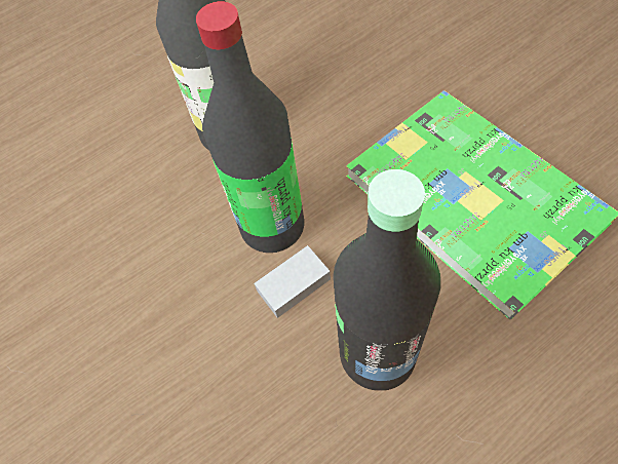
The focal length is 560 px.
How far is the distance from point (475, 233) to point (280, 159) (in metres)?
0.235

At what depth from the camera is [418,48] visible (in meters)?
0.760

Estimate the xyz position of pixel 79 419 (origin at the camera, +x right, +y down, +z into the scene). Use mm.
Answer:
(-230, 188, 557)

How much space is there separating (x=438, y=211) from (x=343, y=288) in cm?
25.8

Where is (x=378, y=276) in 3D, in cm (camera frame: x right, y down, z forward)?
(4.4, 2.8, 36.0)

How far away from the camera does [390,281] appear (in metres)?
0.361

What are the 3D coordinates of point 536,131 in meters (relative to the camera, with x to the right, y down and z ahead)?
(0.272, -0.121, 0.681)

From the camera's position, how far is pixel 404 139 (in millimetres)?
664

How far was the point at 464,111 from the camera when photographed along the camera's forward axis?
26.64 inches

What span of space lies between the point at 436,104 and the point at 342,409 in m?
0.375

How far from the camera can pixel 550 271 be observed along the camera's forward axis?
1.883 ft

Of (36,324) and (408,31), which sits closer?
(36,324)

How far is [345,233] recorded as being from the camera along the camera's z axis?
0.635 meters

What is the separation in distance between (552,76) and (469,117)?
0.141 meters

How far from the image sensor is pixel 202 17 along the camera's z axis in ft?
1.257

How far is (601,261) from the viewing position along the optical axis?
0.599 metres

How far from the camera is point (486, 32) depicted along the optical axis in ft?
2.510

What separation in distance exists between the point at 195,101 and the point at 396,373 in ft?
1.174

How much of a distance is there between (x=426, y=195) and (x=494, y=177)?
0.257ft
